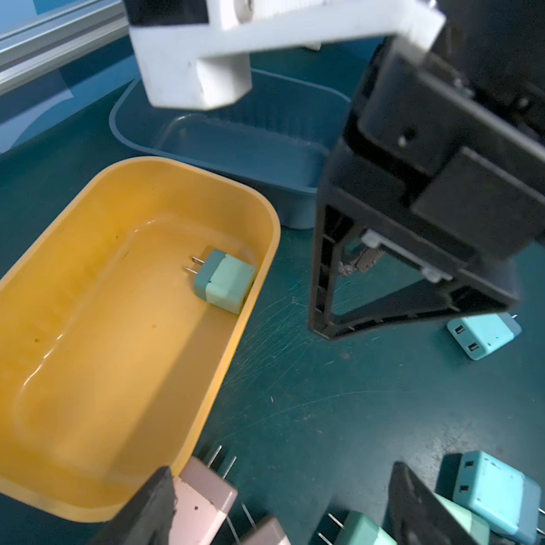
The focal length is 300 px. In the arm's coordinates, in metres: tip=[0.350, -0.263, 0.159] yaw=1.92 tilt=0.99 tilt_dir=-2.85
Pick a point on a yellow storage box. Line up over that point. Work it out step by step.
Yellow storage box: pixel (67, 390)
Going straight down, the gripper lands at: (263, 469)
Offset right in the image ≈ -0.148 m
Offset up in the image ≈ 0.047 m
Image right, in the arm's axes = (cos(yaw), sin(yaw)) = (cos(1.92), sin(1.92)) = (-0.342, 0.940)
Image up, in the arm's axes = (-sin(yaw), cos(yaw)) = (-0.940, -0.342)
Move = offset right × image right + offset up × image up = -0.148 × (-0.342, 0.940) + 0.047 × (-0.940, -0.342) = (0.006, -0.155) m
Goal = tip + move = (0.350, -0.263) + (0.006, -0.155) = (0.356, -0.418) m
Length of the move = √(0.006² + (-0.155)²) = 0.155 m
Lined up to begin with (within 0.02 m)? 0.155 ≥ 0.02, so no
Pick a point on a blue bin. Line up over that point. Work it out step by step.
Blue bin: pixel (264, 141)
Going straight down, the gripper lands at: (263, 469)
Offset right in the image ≈ -0.010 m
Offset up in the image ≈ 0.328 m
Image right, in the arm's axes = (cos(yaw), sin(yaw)) = (cos(1.92), sin(1.92)) = (-0.342, 0.940)
Image up, in the arm's axes = (-sin(yaw), cos(yaw)) = (-0.940, -0.342)
Move = offset right × image right + offset up × image up = -0.010 × (-0.342, 0.940) + 0.328 × (-0.940, -0.342) = (-0.305, -0.122) m
Goal = tip + move = (0.350, -0.263) + (-0.305, -0.122) = (0.045, -0.385) m
Length of the move = √((-0.305)² + (-0.122)²) = 0.328 m
Lined up to begin with (within 0.02 m)? 0.328 ≥ 0.02, so no
